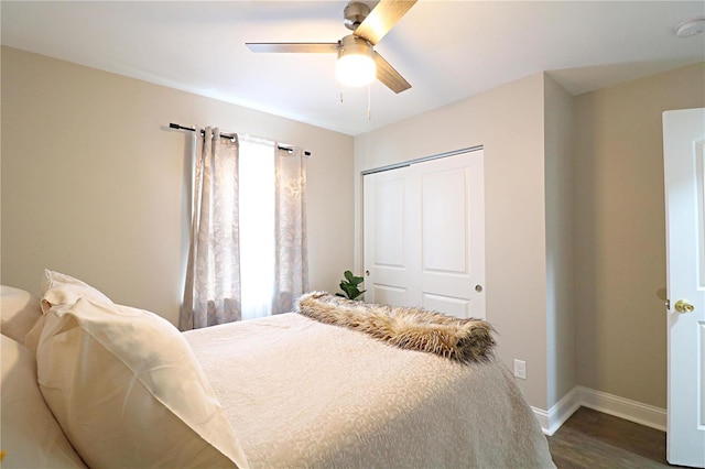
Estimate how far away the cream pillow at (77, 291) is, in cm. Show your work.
Opposite edges: (41, 309), (112, 301)
Actual span ~ 23.3 cm
Span in the image = sqrt((112 - 41)**2 + (309 - 301)**2) = 71 px
Focal length ~ 300 px
Distance from the camera = focal length * actual span / span in the image = 300 * 23.3 / 71 = 98.5 cm
